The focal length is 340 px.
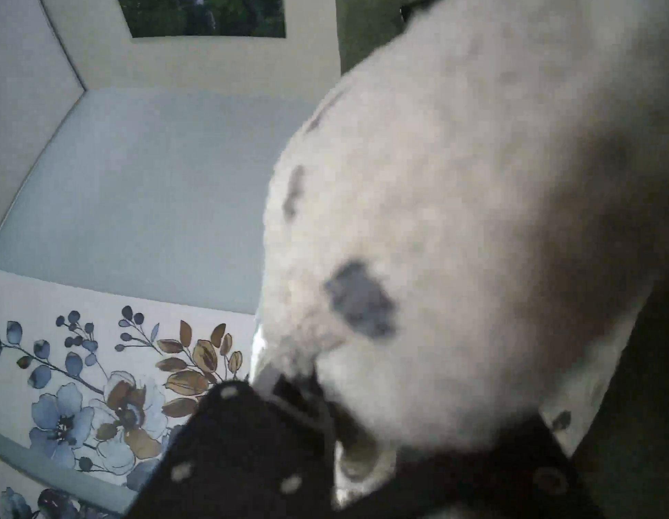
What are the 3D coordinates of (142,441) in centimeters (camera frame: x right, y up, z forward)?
(-60.3, -57.1, 99.2)

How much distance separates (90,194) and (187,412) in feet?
3.562

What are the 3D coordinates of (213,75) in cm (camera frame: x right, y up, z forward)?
(-65.2, 95.9, 166.3)

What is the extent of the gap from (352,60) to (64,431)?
1381mm

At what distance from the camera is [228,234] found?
1355 millimetres

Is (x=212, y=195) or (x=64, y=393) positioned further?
(x=212, y=195)

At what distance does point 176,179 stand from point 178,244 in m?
0.352

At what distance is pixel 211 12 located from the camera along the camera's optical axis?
1352 millimetres

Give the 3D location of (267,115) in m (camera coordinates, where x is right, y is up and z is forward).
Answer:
(-0.353, 0.730, 1.669)

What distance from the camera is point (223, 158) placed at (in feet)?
5.054

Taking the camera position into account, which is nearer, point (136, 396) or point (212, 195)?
point (136, 396)

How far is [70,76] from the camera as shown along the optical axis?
5.442 feet

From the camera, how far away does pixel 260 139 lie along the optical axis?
1.597 metres

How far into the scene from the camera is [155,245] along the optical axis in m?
1.325

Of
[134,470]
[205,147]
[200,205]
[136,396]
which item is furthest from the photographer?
[205,147]

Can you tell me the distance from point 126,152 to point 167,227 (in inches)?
21.63

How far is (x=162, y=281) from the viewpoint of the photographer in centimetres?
125.5

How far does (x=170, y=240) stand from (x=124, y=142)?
693mm

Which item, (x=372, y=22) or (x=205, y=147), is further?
(x=205, y=147)

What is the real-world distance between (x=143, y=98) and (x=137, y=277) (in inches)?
43.94

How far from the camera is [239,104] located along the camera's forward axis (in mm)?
1711

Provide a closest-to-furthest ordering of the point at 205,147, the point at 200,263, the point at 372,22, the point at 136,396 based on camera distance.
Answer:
the point at 372,22 < the point at 136,396 < the point at 200,263 < the point at 205,147

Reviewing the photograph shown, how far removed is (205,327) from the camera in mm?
1164
